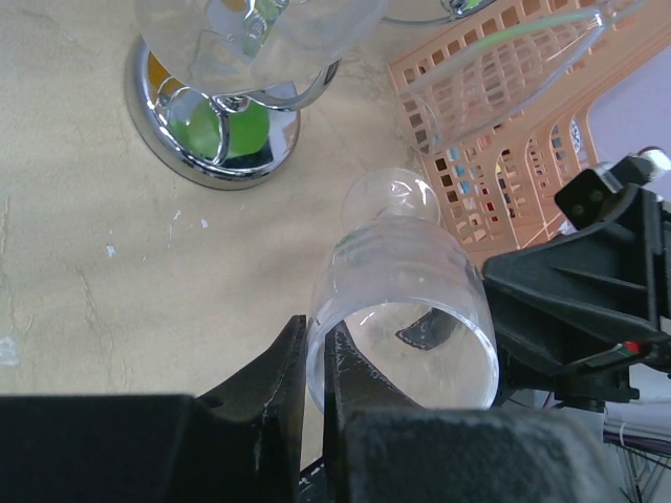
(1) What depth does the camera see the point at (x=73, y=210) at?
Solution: 272 millimeters.
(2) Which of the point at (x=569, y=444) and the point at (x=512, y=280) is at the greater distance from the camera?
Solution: The point at (x=512, y=280) is deeper.
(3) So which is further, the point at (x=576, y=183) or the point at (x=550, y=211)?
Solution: The point at (x=550, y=211) is more distant.
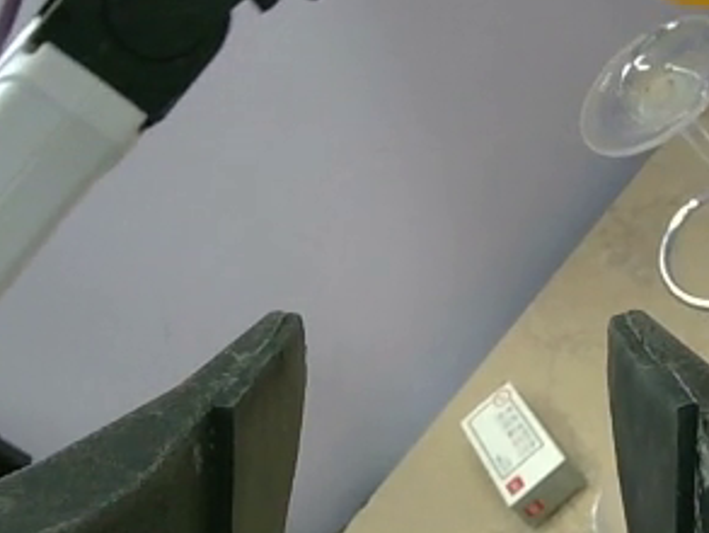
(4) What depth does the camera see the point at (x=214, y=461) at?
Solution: 98 millimeters.
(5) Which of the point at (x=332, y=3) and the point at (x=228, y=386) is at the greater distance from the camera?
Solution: The point at (x=332, y=3) is deeper.
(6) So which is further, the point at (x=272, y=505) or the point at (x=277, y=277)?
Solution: The point at (x=277, y=277) is more distant.
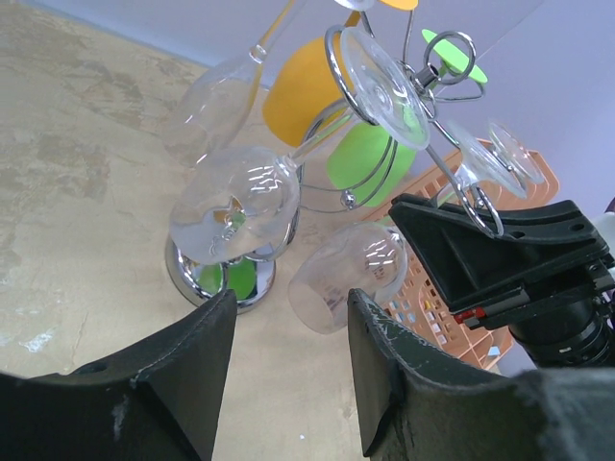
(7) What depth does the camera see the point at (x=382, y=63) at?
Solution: 194 millimeters.
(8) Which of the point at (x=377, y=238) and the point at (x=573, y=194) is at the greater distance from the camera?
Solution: The point at (x=573, y=194) is deeper.
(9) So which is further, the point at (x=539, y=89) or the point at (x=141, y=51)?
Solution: The point at (x=539, y=89) is more distant.
